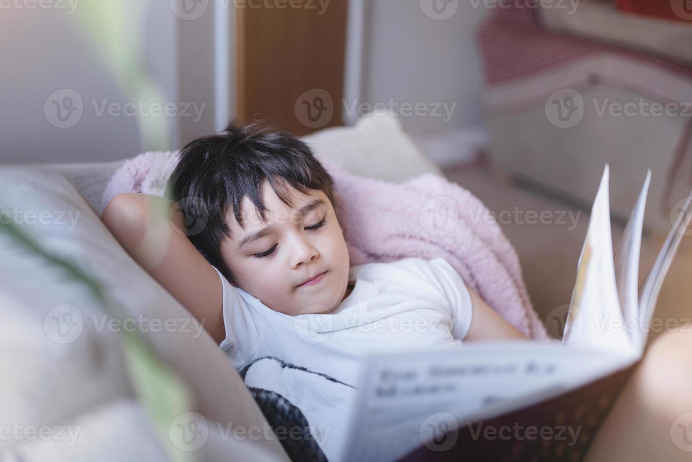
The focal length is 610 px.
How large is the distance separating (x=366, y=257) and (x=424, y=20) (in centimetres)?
167

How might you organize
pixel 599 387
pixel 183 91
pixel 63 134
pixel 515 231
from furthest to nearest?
pixel 515 231 → pixel 183 91 → pixel 63 134 → pixel 599 387

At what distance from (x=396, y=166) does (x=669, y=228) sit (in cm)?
126

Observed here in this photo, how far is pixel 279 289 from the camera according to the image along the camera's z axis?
2.63 ft

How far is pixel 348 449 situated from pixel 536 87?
1.98 metres

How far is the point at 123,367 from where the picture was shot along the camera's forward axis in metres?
0.43

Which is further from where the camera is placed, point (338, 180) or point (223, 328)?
point (338, 180)

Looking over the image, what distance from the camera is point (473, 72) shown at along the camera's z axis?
2.72 meters

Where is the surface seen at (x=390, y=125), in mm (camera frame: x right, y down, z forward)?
(89, -213, 1221)

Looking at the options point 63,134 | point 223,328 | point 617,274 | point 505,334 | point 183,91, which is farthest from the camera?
point 183,91

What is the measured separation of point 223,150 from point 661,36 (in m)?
1.69

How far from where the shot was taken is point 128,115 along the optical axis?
5.22 feet

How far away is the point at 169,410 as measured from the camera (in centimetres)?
41

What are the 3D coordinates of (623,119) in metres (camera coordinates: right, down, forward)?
(0.93, -0.37, 2.03)

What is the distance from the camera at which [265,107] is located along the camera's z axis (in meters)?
2.02

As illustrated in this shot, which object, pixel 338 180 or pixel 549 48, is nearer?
pixel 338 180

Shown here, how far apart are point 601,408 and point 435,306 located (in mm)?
313

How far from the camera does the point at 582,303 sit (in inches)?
22.7

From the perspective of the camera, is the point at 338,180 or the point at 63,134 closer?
the point at 338,180

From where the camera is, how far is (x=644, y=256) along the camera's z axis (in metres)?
1.92

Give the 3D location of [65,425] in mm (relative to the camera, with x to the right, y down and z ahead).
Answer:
(-175, 121, 377)

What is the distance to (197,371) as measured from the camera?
47 cm

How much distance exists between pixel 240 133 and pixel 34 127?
756 millimetres
